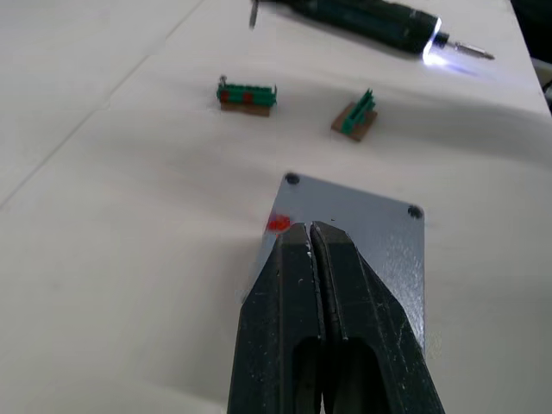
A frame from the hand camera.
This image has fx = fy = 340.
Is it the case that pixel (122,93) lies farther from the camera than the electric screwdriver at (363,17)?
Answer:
no
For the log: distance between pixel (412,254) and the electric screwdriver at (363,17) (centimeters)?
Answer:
~28.0 centimeters
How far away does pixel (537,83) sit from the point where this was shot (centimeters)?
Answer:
~33.8 centimeters
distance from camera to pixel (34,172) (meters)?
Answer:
~0.209 meters
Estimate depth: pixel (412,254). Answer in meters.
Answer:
~0.145 meters
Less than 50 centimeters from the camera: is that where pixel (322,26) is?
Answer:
yes
